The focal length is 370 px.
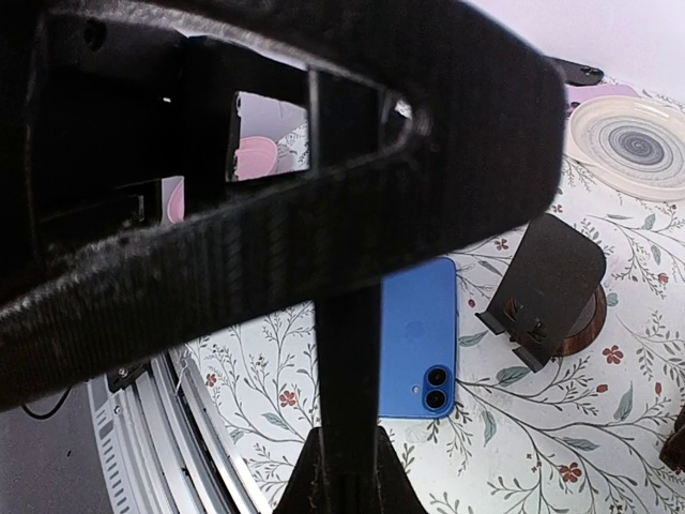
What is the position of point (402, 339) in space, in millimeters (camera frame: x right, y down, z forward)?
(49, 70, 292)

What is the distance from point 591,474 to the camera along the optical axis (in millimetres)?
177

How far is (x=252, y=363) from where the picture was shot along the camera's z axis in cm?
33.3

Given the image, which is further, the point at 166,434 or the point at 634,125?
the point at 634,125

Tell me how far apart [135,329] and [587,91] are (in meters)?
0.58

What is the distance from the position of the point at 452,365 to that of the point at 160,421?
11.58 inches

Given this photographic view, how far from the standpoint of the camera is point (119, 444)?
0.31 meters

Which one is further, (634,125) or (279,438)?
(634,125)

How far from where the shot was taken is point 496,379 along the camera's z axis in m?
0.25

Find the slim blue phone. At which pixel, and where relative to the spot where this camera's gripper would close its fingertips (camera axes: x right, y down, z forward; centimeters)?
(417, 337), offset (5.9, 1.5, 19.5)

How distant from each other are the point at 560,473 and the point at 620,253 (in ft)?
0.66

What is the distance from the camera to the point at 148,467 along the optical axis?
0.29m

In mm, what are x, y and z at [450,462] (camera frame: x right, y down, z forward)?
(75, 147, 222)

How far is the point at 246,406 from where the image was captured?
0.998 feet

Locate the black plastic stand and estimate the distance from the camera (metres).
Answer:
(544,281), 0.230 metres

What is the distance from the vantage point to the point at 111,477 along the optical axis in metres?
0.29

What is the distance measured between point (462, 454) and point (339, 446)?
0.22 m

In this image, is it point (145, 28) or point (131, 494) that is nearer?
point (145, 28)

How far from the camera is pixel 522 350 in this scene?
0.790ft
